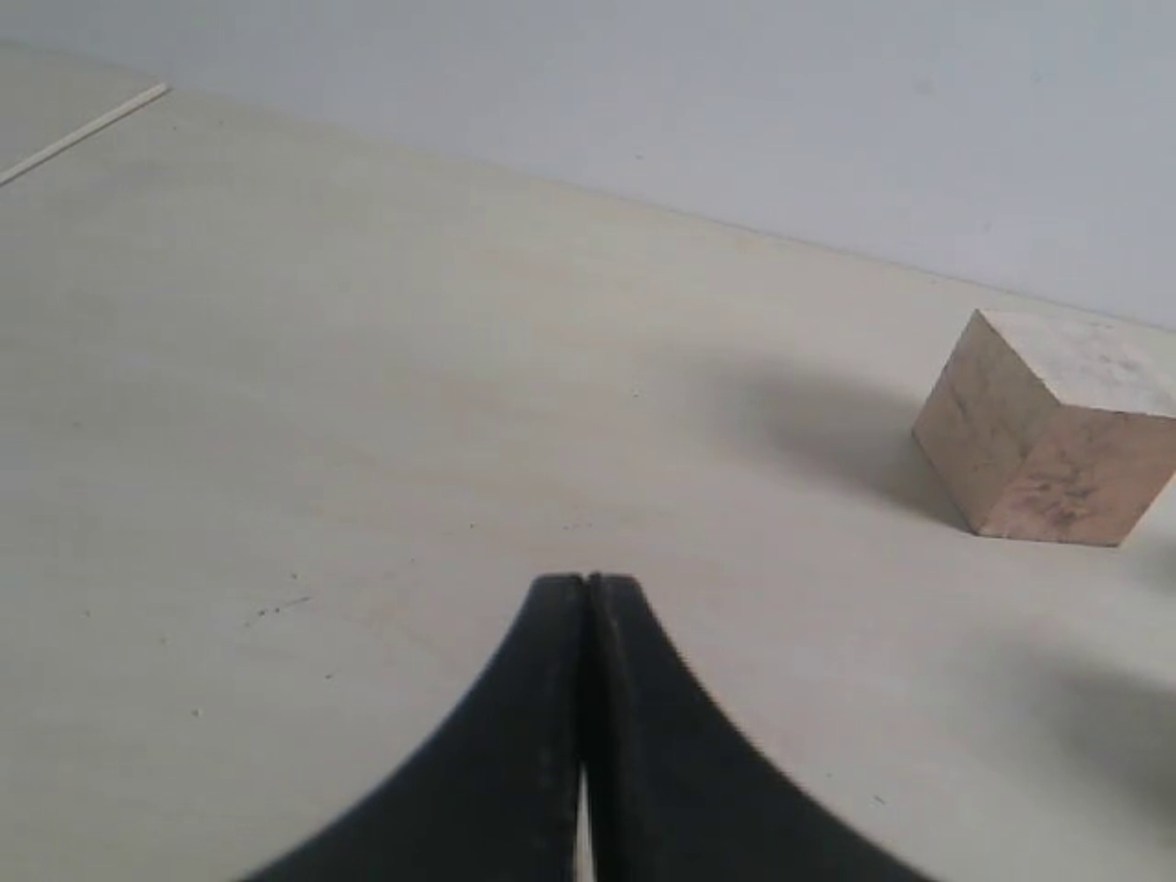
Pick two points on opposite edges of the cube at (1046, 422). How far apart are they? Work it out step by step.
Real span: about 10.3 cm
Endpoints: (1036, 539), (1056, 318)
Span in pixels = sqrt((1056 - 1036)^2 + (539 - 318)^2) = 222 px
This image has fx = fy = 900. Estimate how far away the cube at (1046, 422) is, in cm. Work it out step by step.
Distance from the camera = focal length * real span / span in pixels = 900 * 10.3 / 222 = 41.8 cm
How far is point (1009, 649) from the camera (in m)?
0.361
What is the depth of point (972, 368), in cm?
42.7
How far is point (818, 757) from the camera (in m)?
0.303
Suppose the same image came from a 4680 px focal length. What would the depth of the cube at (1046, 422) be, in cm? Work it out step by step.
Distance from the camera = focal length * real span / span in pixels = 4680 * 10.3 / 222 = 217.1 cm
